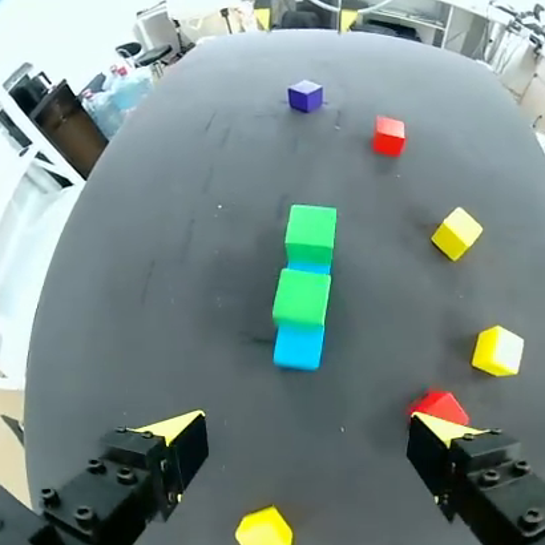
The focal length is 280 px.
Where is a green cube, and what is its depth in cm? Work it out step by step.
Location: (301, 301)
Edge pixels: (297, 325), (305, 271)
Span in the image = sqrt((305 - 297)^2 + (325 - 271)^2) = 55 px
Physical span: about 3.2 cm
Depth = focal length * physical span / span in the image = 280 * 3.2 / 55 = 16.3 cm
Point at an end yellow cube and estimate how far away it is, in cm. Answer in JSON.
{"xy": [265, 537], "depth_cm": 15.2}
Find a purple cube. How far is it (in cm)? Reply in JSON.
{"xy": [303, 95], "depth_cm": 25.4}
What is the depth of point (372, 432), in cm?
19.6
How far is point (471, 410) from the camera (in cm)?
19.5
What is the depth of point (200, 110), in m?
0.293
